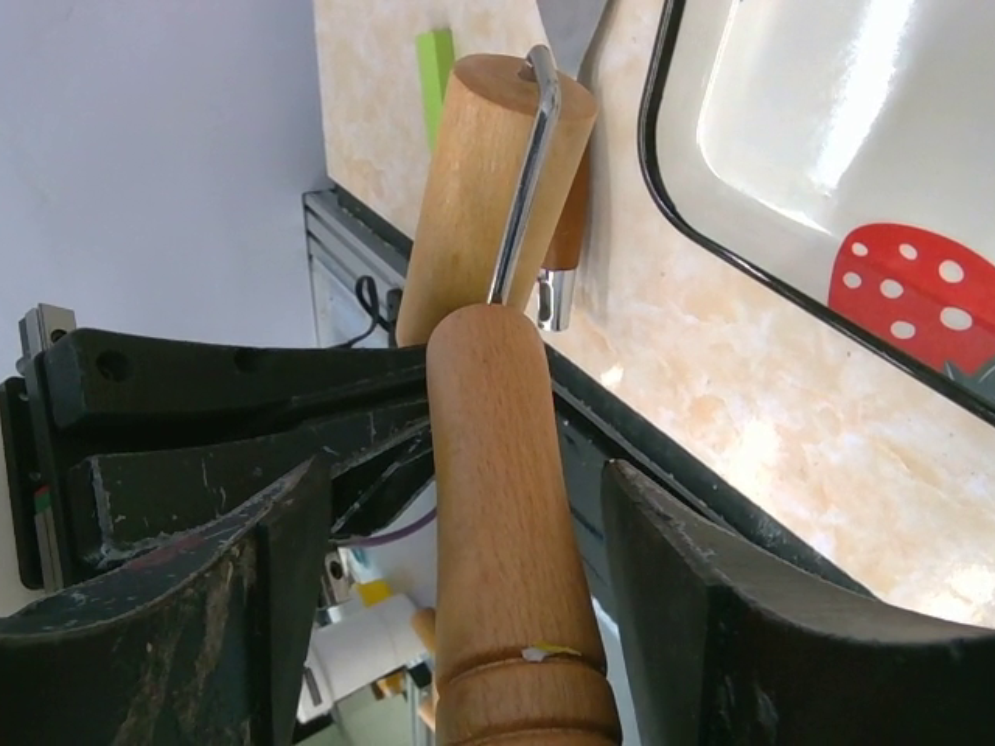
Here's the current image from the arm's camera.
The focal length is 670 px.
(1) Lateral offset direction of the strawberry tray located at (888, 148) relative to the TCP: left or right?
A) right
B) left
Solution: A
(2) Distance the end effector must still advance to draw level with the strawberry tray?
A) 64 mm
B) 120 mm
Solution: B
